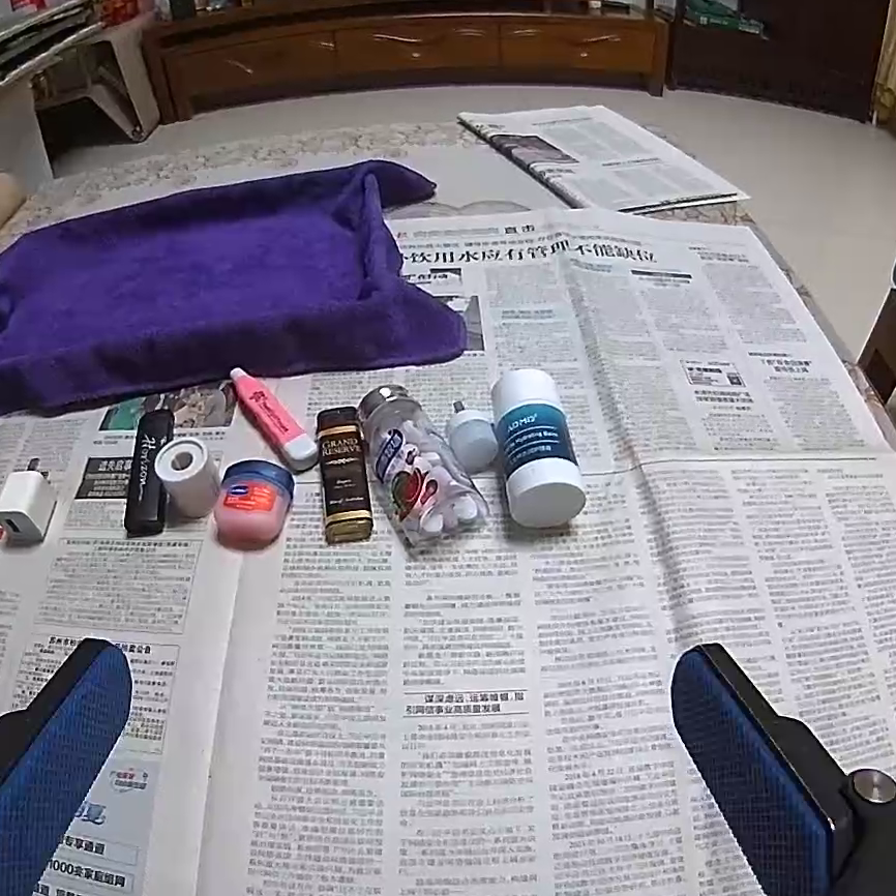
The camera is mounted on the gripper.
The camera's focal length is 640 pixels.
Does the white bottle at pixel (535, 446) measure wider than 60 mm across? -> no
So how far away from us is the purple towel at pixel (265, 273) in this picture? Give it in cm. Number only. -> 44.8
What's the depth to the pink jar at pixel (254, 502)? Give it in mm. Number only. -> 296
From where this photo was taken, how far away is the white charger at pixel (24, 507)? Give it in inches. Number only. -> 11.7
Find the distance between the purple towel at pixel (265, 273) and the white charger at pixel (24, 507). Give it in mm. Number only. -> 244
